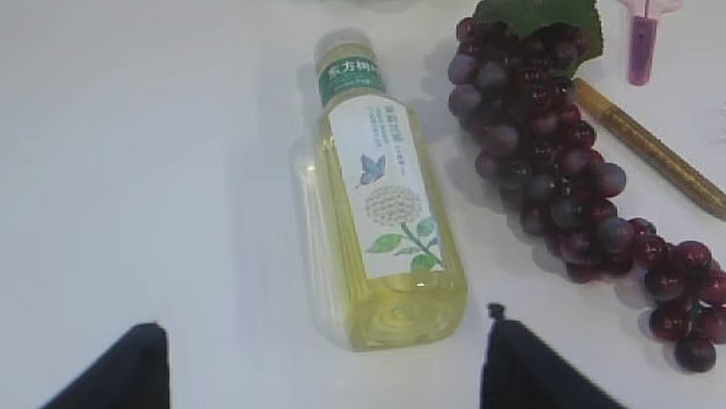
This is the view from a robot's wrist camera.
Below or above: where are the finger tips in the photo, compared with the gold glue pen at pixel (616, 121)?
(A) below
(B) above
A
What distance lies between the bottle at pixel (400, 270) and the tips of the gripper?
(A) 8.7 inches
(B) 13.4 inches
A
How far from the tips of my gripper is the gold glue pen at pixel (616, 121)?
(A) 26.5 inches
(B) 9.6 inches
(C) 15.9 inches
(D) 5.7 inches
C
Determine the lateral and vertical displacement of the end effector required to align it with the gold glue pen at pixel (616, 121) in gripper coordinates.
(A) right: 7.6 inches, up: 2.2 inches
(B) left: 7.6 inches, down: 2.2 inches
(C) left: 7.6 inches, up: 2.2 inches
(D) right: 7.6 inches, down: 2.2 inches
D
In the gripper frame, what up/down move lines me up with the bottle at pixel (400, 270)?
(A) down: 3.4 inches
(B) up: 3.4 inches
A
